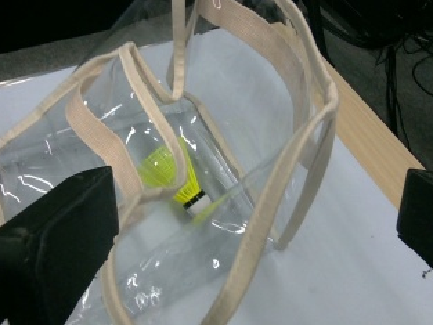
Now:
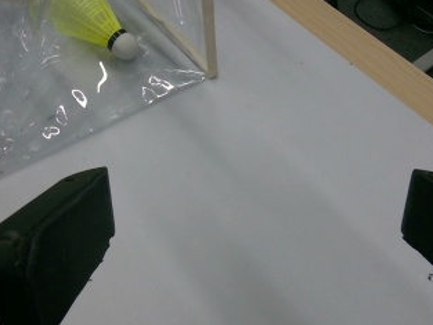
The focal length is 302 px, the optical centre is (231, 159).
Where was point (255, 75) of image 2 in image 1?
[323, 249]
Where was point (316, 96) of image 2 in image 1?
[383, 285]
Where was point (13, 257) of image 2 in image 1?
on the gripper
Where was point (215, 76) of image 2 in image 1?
[283, 247]
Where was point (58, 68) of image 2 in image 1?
[133, 216]
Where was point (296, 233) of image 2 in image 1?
out of view
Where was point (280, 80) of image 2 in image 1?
[348, 260]
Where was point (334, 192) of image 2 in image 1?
out of view
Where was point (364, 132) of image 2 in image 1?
out of view
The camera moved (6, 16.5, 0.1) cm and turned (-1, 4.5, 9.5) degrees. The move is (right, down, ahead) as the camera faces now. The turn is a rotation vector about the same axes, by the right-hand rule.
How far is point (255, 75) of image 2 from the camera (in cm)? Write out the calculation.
Same point in image 1: (323, 249)
Lens distortion: small
Corrected for the turn = (323, 249) rotated by (1, -4.5, -9.5) degrees = (310, 227)
Shift in y = 227 - 75 = 152 px
Pixels from centre = 227 - 159 = 68 px
Depth = (focal length × move down - pixels from centre × move ahead) / shift = (302 × 16.5 - 68 × 0.1) / 152 = (4983 - 6.8) / 152 = 4976.2 / 152 = 32.7 cm
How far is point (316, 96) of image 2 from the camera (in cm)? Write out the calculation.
Same point in image 1: (383, 285)
Lens distortion: small
Corrected for the turn = (383, 285) rotated by (1, -4.5, -9.5) degrees = (371, 251)
Shift in y = 251 - 96 = 155 px
Pixels from centre = 251 - 159 = 92 px
Depth = (focal length × move down - pixels from centre × move ahead) / shift = (302 × 16.5 - 92 × 0.1) / 155 = (4983 - 9.2) / 155 = 4973.8 / 155 = 32.1 cm
